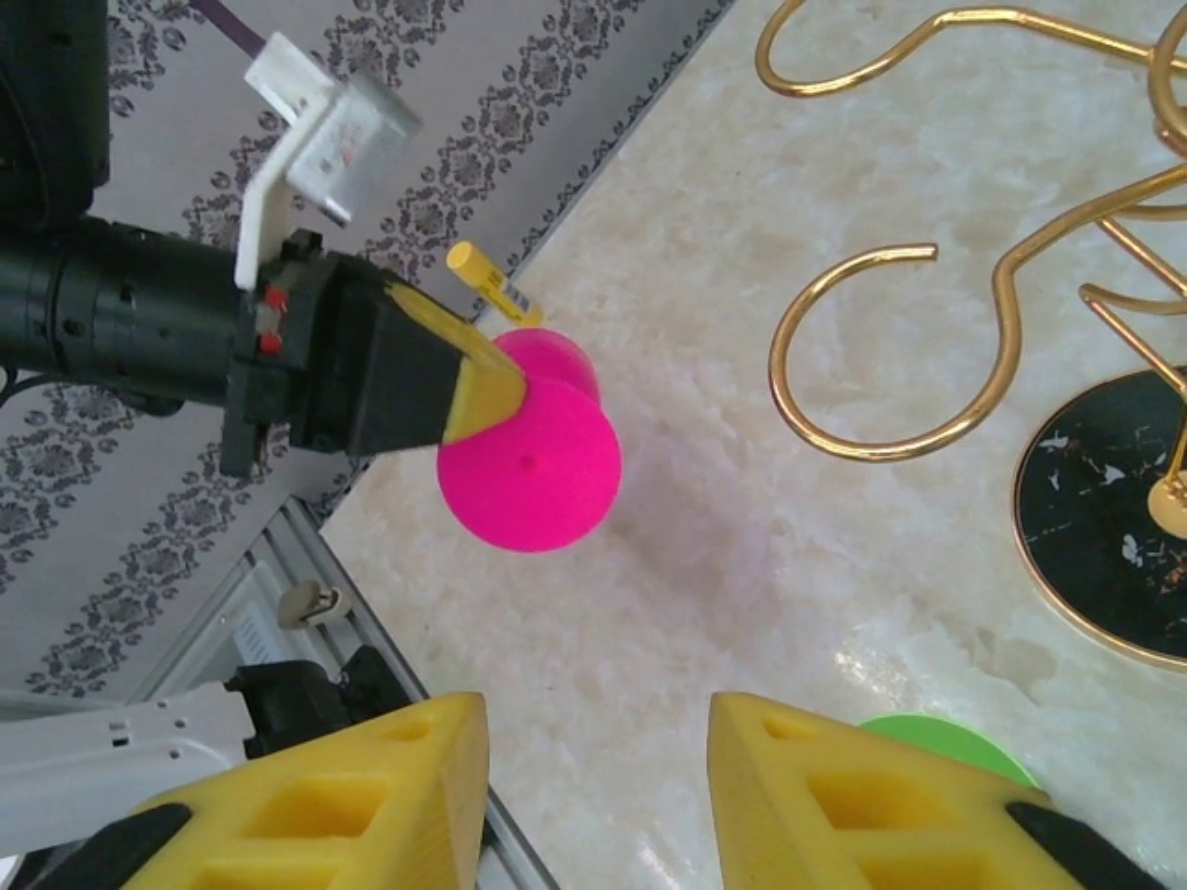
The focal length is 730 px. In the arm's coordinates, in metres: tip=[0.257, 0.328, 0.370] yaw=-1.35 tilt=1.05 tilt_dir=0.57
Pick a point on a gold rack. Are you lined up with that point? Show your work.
Gold rack: pixel (1021, 254)
Going straight down, the gripper lands at: (953, 815)
Offset right in the picture ≈ 0.070 m
Offset up in the picture ≈ 0.091 m
Picture right, in the arm's axes = (cos(yaw), sin(yaw)) = (cos(-1.35), sin(-1.35)) = (0.219, -0.976)
Picture up, in the arm's axes = (-sin(yaw), cos(yaw)) = (0.976, 0.219)
Move = offset right * picture right + offset up * picture up = 0.070 * (0.219, -0.976) + 0.091 * (0.976, 0.219) = (0.104, -0.048) m
Target = tip + move = (0.257, 0.328) + (0.104, -0.048) = (0.361, 0.280) m
Distance to move = sqrt(0.104^2 + (-0.048)^2) = 0.115 m
Lined up (within 0.02 m)? 0.115 >= 0.02, so no
